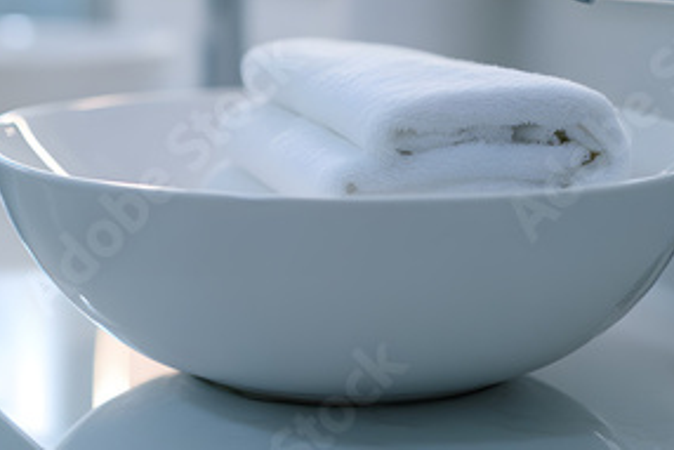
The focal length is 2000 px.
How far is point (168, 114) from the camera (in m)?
1.433
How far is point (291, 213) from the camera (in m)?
0.997
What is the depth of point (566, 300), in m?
1.034
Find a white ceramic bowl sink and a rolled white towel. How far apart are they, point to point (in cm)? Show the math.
White ceramic bowl sink: at (328, 255), depth: about 100.4 cm
Rolled white towel: at (418, 123), depth: about 106.0 cm
Difference across the image: about 8.4 cm
Depth difference = 106.0 - 100.4 = 5.6 cm
Total distance = sqrt(difference across the image^2 + depth difference^2) = sqrt(8.4^2 + 5.6^2) = 10.1 cm
